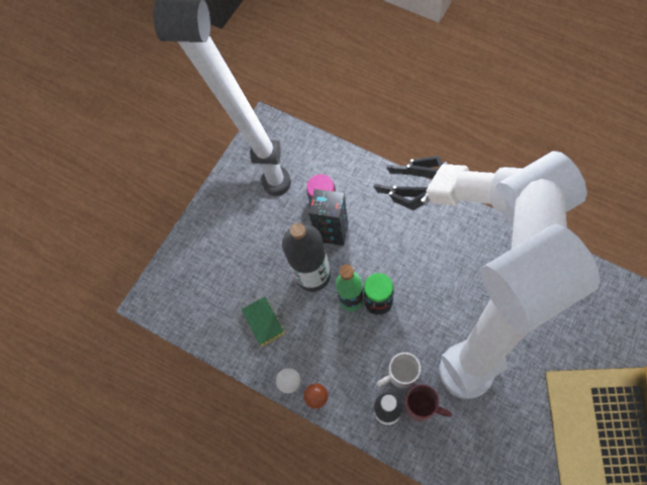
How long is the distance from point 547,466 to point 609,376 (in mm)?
253

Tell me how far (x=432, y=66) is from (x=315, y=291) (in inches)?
55.47

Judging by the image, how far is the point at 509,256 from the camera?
0.726m

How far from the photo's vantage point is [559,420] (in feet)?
4.437

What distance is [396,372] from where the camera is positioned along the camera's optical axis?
1431 millimetres

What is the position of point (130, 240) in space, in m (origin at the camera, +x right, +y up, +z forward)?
(-0.728, 0.006, 2.370)

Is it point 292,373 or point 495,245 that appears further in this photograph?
point 495,245

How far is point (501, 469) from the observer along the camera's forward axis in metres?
1.340

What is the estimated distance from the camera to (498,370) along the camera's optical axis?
4.127 feet

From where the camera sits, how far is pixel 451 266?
1513 mm

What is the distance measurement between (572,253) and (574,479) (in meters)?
0.833

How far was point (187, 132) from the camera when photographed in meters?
2.516

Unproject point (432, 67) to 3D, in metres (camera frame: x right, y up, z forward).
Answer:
(0.455, 0.733, 2.529)

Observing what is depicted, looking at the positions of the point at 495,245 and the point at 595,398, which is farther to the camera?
the point at 495,245

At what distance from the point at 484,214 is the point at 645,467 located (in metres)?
0.686

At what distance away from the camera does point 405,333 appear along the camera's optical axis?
1465 millimetres
